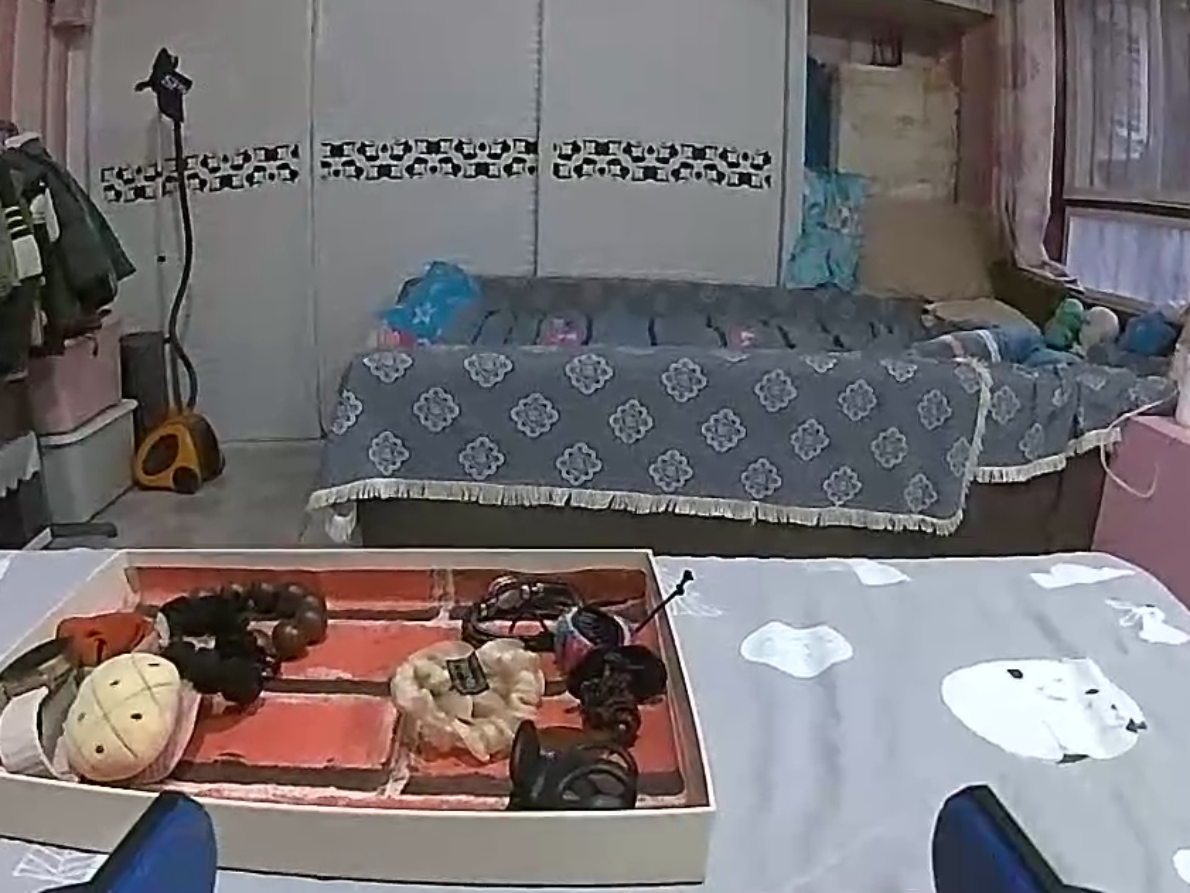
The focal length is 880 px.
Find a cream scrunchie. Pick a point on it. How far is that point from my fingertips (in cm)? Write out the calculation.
Where the fingertips would meet: pixel (571, 795), depth ≈ 12.9 cm
Cream scrunchie: pixel (443, 716), depth ≈ 37.3 cm
Forward = object depth - fingertip depth = 37.3 - 12.9 = 24.4 cm
Right of the fingertips ≈ -5.3 cm
Down from the fingertips ≈ 3.4 cm
Distance = sqrt(forward^2 + right^2 + down^2) = sqrt(24.4^2 + (-5.3)^2 + 3.4^2) = 25.2 cm
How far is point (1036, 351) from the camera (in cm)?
234.6
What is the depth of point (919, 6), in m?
3.078
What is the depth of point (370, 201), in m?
3.297
